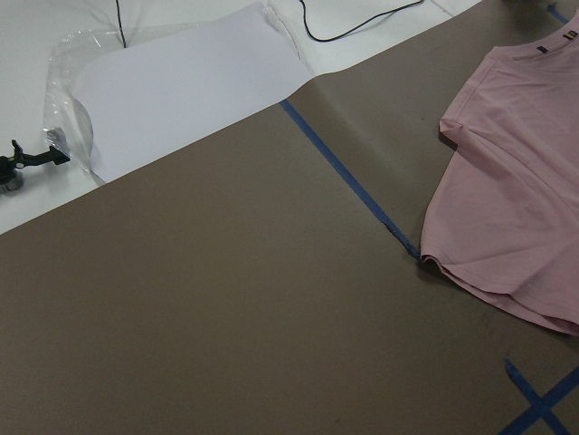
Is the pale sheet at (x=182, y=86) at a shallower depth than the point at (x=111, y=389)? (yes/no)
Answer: No.
